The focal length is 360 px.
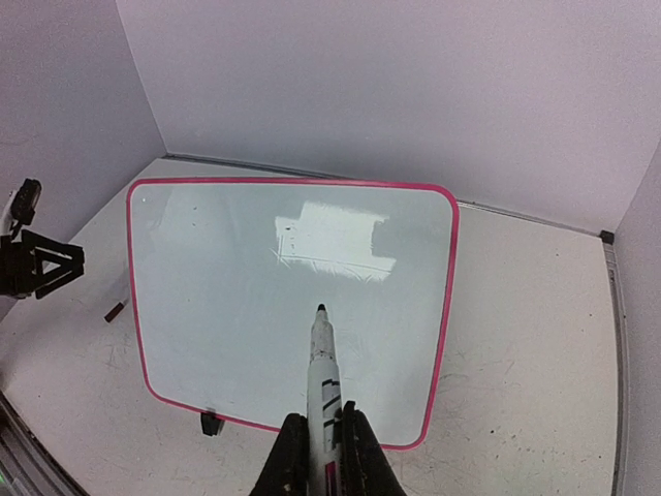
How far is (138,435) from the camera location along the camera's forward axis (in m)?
0.40

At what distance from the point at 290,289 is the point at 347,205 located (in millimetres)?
98

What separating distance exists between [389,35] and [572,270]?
0.50 metres

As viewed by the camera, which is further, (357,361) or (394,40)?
(394,40)

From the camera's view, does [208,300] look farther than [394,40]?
No

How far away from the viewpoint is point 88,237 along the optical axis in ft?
2.34

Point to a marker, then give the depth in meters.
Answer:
(322,362), 0.106 meters

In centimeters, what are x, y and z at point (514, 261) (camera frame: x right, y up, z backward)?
(31.8, -2.1, -53.1)

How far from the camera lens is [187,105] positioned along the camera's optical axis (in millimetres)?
807

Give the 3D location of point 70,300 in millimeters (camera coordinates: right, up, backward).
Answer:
(-501, -101, -581)

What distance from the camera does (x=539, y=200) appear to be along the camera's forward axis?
595 mm

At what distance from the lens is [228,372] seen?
371 millimetres

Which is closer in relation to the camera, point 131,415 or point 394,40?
point 131,415

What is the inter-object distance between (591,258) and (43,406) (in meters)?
0.97

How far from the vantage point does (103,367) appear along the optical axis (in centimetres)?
47.3

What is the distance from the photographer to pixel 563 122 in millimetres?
470

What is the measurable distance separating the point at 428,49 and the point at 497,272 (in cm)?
37.5

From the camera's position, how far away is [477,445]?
0.35 m
